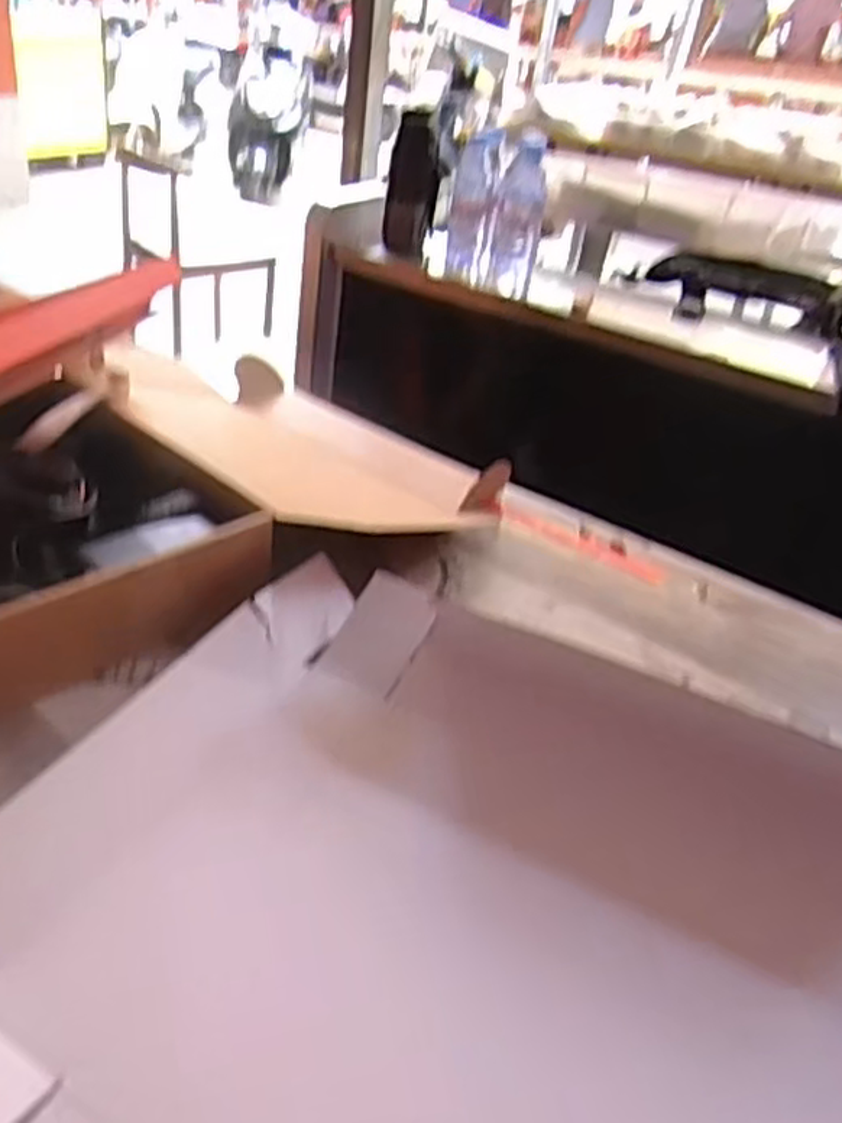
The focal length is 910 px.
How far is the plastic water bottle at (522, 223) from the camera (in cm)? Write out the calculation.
Opposite edges: (531, 130), (506, 293)
Physical span ≈ 24.6 cm
Span in the image = √((531 - 506)² + (293 - 130)²) = 165 px
Distance = focal length · physical span / span in the image = 910 · 24.6 / 165 = 135.7 cm
